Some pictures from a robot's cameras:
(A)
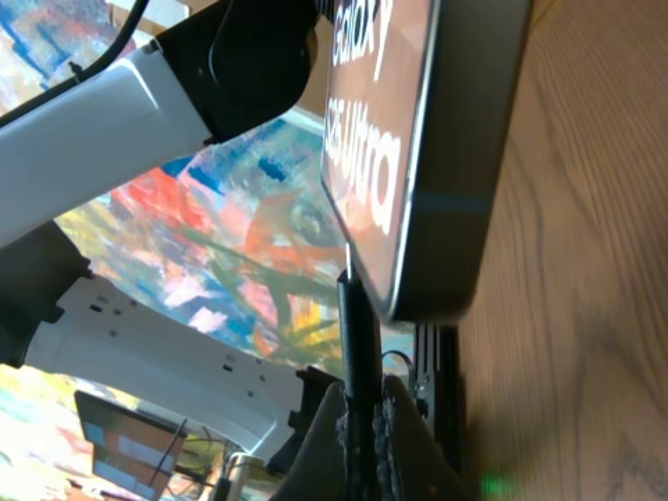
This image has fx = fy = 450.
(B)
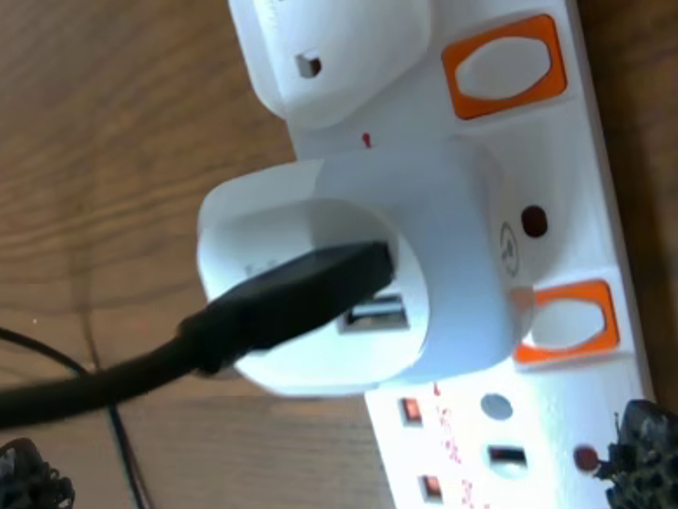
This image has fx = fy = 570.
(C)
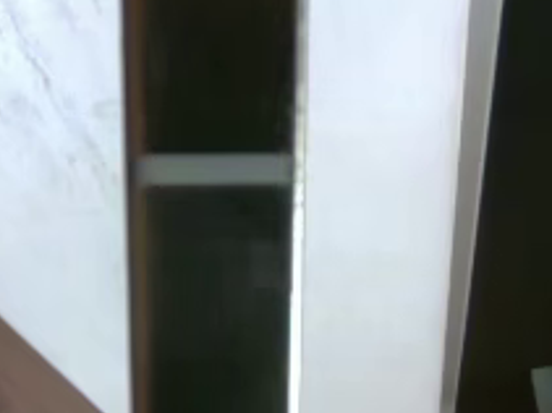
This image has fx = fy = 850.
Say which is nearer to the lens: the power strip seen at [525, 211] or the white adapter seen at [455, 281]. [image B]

The white adapter.

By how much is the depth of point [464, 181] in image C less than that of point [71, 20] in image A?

217 millimetres.

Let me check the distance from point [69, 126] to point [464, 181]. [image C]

About 256 millimetres.

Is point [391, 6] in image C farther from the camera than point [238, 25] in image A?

Yes.

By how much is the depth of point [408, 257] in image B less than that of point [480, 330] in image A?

368 millimetres.

